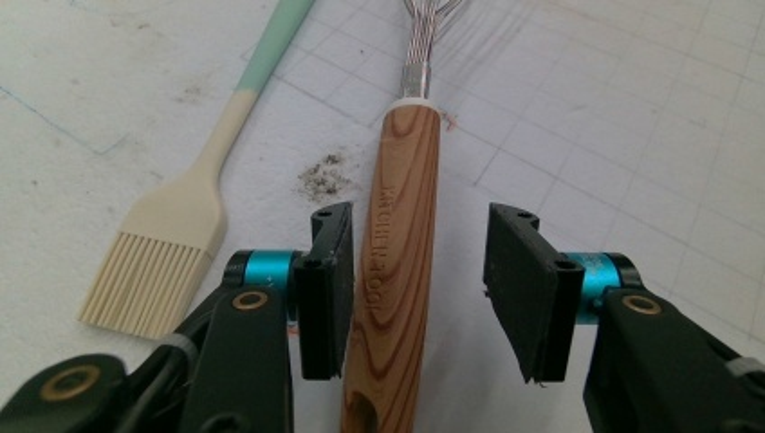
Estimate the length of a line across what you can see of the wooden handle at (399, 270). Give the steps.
Actual size ≈ 1.9 cm
Edges: (361, 266), (429, 274)
Apparent size = √((429 - 361)² + (274 - 266)²) = 68 px
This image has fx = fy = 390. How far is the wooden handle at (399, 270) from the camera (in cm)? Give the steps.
Depth = focal length · actual size / apparent size = 390 · 1.9 / 68 = 10.9 cm
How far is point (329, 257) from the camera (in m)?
0.073
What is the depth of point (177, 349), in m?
0.062
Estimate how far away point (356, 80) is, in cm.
16.9
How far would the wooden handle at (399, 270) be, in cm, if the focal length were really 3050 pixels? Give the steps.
Depth = focal length · actual size / apparent size = 3050 · 1.9 / 68 = 85.2 cm
